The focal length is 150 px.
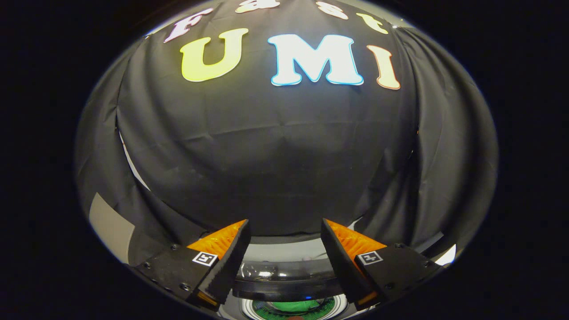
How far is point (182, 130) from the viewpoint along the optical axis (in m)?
0.511

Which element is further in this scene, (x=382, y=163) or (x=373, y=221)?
(x=373, y=221)

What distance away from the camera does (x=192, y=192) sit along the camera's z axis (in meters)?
0.683

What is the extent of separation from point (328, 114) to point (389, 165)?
0.575 m

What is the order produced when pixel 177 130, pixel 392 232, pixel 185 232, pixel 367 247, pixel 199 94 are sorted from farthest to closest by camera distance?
1. pixel 185 232
2. pixel 392 232
3. pixel 177 130
4. pixel 199 94
5. pixel 367 247

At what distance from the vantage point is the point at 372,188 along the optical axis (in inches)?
34.65

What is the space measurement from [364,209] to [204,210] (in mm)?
1166

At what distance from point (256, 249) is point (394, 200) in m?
1.116

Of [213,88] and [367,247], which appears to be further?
[213,88]

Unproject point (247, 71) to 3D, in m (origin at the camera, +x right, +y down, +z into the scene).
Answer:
(-0.160, -0.425, 0.433)

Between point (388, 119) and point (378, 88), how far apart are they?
0.192 meters

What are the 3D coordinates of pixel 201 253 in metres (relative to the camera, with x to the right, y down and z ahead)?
(-0.060, 0.068, 0.068)

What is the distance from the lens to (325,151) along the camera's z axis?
0.618m

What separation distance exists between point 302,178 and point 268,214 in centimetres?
34.9

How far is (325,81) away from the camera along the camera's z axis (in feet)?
1.483

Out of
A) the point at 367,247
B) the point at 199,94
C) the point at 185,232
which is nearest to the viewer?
the point at 367,247

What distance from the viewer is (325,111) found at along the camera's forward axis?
0.523 m

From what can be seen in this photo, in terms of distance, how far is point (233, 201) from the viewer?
745 millimetres

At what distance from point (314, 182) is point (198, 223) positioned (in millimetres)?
885

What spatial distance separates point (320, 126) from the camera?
556 millimetres

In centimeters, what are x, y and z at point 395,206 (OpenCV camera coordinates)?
(67.5, 28.9, 69.9)

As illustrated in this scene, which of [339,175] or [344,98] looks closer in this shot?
[344,98]

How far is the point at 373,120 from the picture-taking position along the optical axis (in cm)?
55.7
